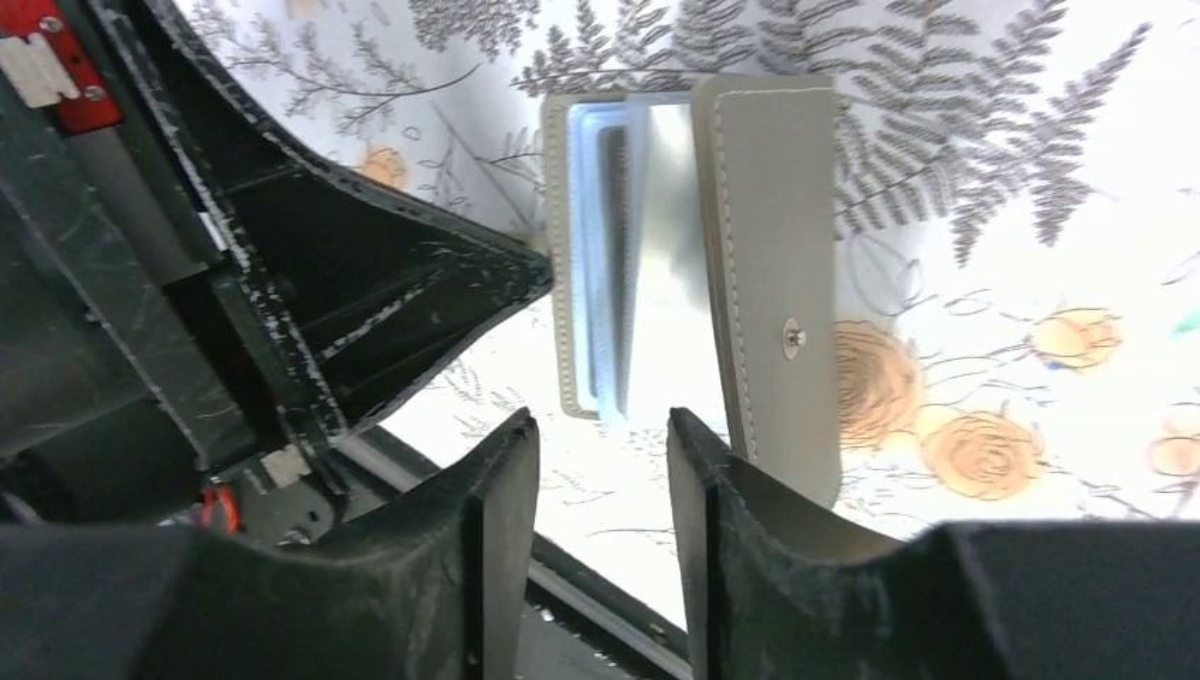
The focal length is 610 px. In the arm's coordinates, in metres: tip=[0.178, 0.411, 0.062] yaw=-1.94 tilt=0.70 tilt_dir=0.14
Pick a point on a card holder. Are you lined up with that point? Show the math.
Card holder: pixel (756, 390)
Going straight down, the gripper lands at: (653, 374)
Offset right in the image ~ 0.037 m
Offset up in the image ~ 0.014 m (measured in the arm's xy plane; from this camera angle, the point appears below the landing spot)
Image right, in the arm's axes = (cos(yaw), sin(yaw)) = (cos(-1.94), sin(-1.94)) = (-0.361, -0.933)
Image up, in the arm's axes = (-sin(yaw), cos(yaw)) = (0.933, -0.361)
Move = offset right * image right + offset up * image up = 0.037 * (-0.361, -0.933) + 0.014 * (0.933, -0.361) = (0.000, -0.040) m
Goal = tip + move = (0.178, 0.411) + (0.000, -0.040) = (0.178, 0.371) m
Length of the move = sqrt(0.000**2 + (-0.040)**2) = 0.040 m
Lined up (within 0.02 m)? 0.040 >= 0.02, so no
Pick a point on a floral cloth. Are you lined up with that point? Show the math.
Floral cloth: pixel (1013, 240)
Going straight down, the gripper lands at: (653, 374)
Offset right in the image ~ 0.090 m
Offset up in the image ~ 0.041 m
Image right, in the arm's axes = (cos(yaw), sin(yaw)) = (cos(-1.94), sin(-1.94)) = (-0.361, -0.933)
Image up, in the arm's axes = (-sin(yaw), cos(yaw)) = (0.933, -0.361)
Move = offset right * image right + offset up * image up = 0.090 * (-0.361, -0.933) + 0.041 * (0.933, -0.361) = (0.006, -0.099) m
Goal = tip + move = (0.178, 0.411) + (0.006, -0.099) = (0.184, 0.312) m
Length of the move = sqrt(0.006**2 + (-0.099)**2) = 0.099 m
Lined up (within 0.02 m)? 0.099 >= 0.02, so no
